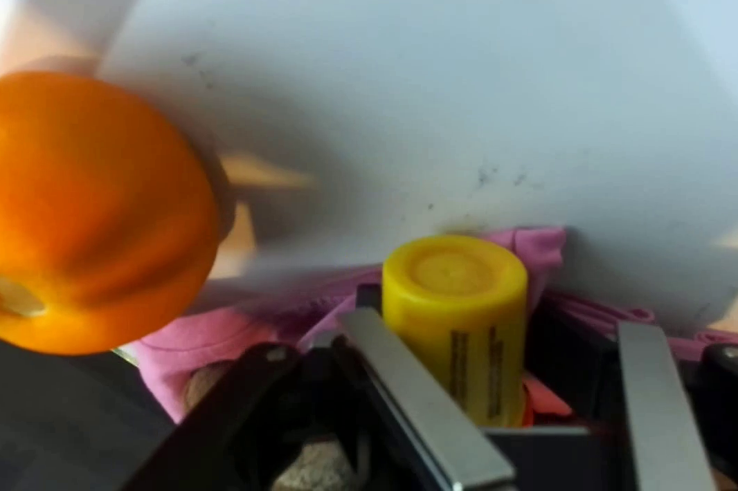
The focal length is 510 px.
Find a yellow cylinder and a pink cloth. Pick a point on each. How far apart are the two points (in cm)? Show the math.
Yellow cylinder: at (455, 326), depth: about 11.9 cm
Pink cloth: at (210, 338), depth: about 16.7 cm
Gap in the image plane: about 7.2 cm
Depth gap = 16.7 - 11.9 = 4.8 cm
Straight-line distance = sqrt(gap in the image plane^2 + depth gap^2) = sqrt(7.2^2 + 4.8^2) = 8.7 cm
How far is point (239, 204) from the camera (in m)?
0.158
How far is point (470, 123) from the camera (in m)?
0.125
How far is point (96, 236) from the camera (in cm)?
11.4
